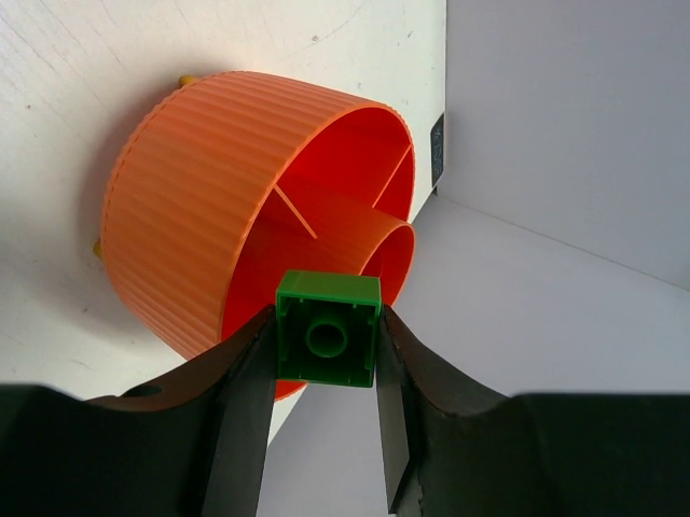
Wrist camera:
Depth order question: does the green lego at (327, 335) come after the central cup at (392, 253) going away from the camera? True or false?

false

Camera distance of the orange bowl at (183, 205), in inches?

5.8 inches

how far away is the spot at (557, 53) from the camera in this shot
Report lengths in inches.

14.6 inches

farther from camera: the spot at (342, 343) or the spot at (65, 302)?

the spot at (65, 302)

Tell me how far it is between the central cup at (392, 253) and the green lego at (327, 335). Report lengths in inches.

3.4 inches

